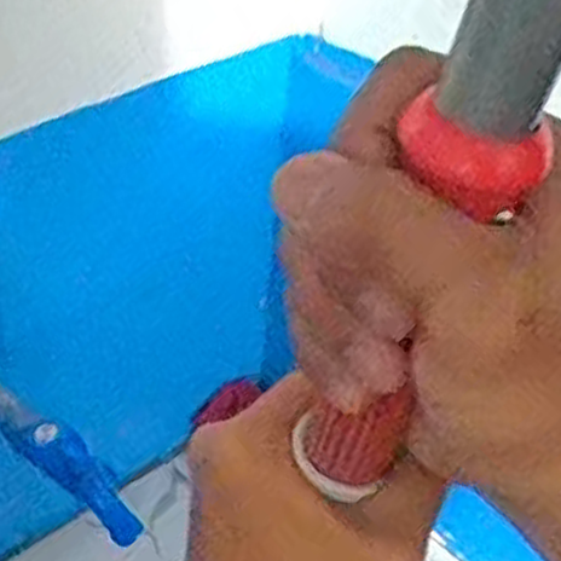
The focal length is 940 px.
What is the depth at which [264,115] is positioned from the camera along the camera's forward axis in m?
0.802

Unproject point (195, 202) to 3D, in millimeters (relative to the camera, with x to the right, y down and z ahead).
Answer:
(-74, -67, 819)

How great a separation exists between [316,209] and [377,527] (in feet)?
0.377

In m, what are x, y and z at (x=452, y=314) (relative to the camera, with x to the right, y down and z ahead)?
(0.040, 0.008, 0.222)

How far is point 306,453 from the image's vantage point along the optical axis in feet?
1.011

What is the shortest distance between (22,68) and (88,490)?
275mm

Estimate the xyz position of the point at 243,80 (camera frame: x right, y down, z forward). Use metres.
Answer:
(-0.031, -0.162, 0.785)

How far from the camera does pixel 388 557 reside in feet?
0.961

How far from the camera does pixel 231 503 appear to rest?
30.8 cm

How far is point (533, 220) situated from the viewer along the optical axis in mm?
235

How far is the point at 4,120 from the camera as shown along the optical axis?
2.021 feet

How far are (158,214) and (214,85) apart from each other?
0.385 feet

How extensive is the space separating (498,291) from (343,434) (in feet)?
0.332

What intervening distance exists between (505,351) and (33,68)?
475 millimetres

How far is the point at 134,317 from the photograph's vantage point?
81.8cm

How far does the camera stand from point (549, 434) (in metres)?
0.239

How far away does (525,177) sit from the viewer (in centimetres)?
22.8
